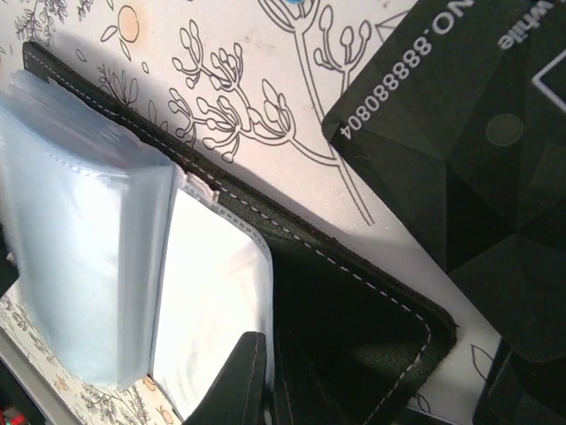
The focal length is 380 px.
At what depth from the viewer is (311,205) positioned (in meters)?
0.081

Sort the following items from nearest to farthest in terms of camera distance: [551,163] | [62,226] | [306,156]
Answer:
[551,163]
[306,156]
[62,226]

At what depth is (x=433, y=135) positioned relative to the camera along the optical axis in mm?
61

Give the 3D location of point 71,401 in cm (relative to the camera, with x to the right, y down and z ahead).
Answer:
(-14.3, 12.7, 24.6)

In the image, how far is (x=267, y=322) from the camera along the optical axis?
0.091 meters

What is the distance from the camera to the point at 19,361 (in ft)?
0.988

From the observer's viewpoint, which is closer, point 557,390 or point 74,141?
point 557,390

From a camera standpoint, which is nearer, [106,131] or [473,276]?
[473,276]

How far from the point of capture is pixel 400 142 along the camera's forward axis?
6.5cm

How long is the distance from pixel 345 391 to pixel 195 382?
0.059 metres

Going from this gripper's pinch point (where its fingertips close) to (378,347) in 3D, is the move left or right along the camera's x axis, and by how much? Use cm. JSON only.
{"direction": "right", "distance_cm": 2.2}

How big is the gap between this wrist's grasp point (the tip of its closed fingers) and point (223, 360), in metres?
0.020

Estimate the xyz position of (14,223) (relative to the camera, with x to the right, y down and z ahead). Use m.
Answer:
(-0.089, 0.004, 0.121)

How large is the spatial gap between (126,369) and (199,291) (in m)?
0.052

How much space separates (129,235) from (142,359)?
5.9 cm

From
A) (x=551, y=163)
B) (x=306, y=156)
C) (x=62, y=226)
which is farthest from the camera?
(x=62, y=226)

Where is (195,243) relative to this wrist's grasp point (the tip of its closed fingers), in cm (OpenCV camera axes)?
(-2.1, -2.7, 0.6)

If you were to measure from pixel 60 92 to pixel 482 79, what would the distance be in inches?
4.60

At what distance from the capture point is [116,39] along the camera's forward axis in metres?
0.102

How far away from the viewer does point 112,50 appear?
4.11 inches

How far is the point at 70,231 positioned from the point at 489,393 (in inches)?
4.13

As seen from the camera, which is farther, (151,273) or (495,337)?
(151,273)

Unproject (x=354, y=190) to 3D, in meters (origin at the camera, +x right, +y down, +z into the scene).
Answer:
(0.014, -0.004, 0.074)

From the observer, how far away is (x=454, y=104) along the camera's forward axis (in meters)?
0.058

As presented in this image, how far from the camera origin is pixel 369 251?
0.251 ft

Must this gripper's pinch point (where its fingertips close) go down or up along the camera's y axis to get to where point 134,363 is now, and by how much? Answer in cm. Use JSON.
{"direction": "down", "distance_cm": 1.9}

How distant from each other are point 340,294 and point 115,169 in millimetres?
60
